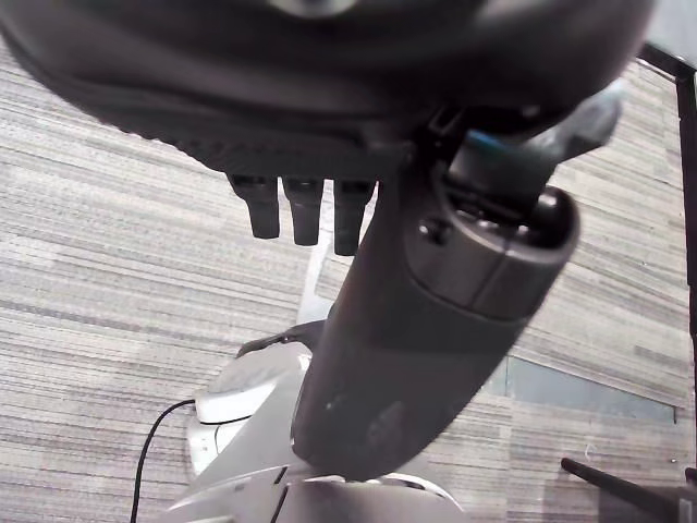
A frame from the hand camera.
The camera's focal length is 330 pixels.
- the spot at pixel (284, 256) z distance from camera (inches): 25.3
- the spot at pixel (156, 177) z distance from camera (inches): 23.4
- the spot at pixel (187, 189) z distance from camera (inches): 23.9
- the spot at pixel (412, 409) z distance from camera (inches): 3.7
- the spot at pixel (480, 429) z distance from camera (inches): 27.7
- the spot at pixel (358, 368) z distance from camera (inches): 3.5
